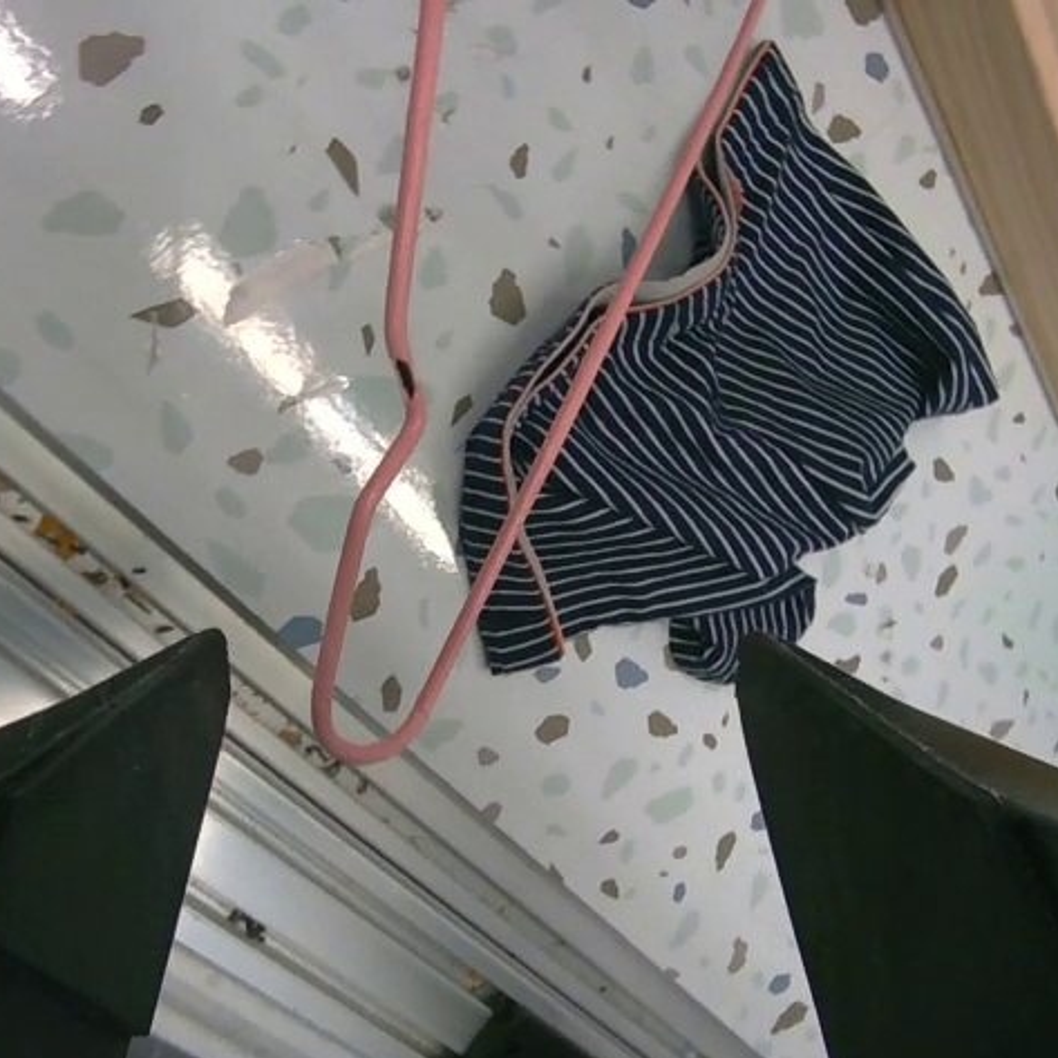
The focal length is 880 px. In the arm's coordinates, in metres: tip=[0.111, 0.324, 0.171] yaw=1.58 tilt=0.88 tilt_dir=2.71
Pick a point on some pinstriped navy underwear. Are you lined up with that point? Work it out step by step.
Pinstriped navy underwear: at (732, 448)
Going straight down, the gripper lands at: (257, 559)
Error right in the picture ≈ 0.174 m
Error up in the picture ≈ 0.037 m
Picture right, in the arm's axes = (cos(yaw), sin(yaw)) = (cos(1.58), sin(1.58)) = (-0.009, 1.000)
Picture up, in the arm's axes = (-sin(yaw), cos(yaw)) = (-1.000, -0.009)
Move = error right × picture right + error up × picture up = 0.174 × (-0.009, 1.000) + 0.037 × (-1.000, -0.009) = (-0.039, 0.174) m
New position = tip + move = (0.111, 0.324) + (-0.039, 0.174) = (0.072, 0.498) m
Distance to move = √((-0.039)² + 0.174²) = 0.178 m
Lined up (within 0.02 m)? 0.178 ≥ 0.02, so no
